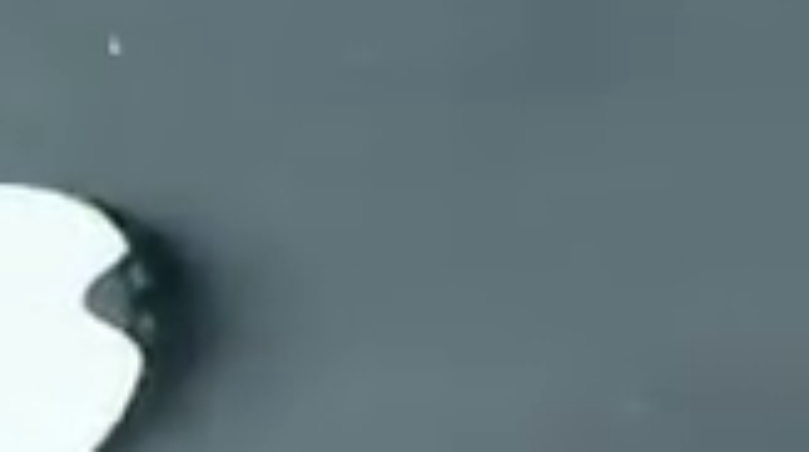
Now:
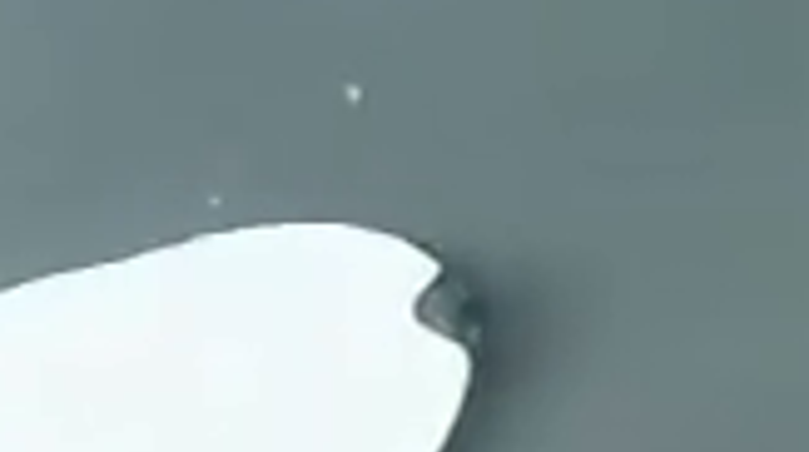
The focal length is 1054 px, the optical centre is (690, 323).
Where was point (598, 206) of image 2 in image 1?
[317, 199]
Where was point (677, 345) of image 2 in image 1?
[369, 354]
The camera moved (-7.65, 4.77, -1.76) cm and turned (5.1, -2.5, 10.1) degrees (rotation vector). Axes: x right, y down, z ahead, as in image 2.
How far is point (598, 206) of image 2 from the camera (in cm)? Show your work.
Match in image 1: (317, 199)
Lens distortion: too large to triangulate
Estimated depth ≈ 34.3 cm
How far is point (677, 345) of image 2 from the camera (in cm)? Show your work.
Match in image 1: (369, 354)
Lens distortion: too large to triangulate
Estimated depth ≈ 33.8 cm
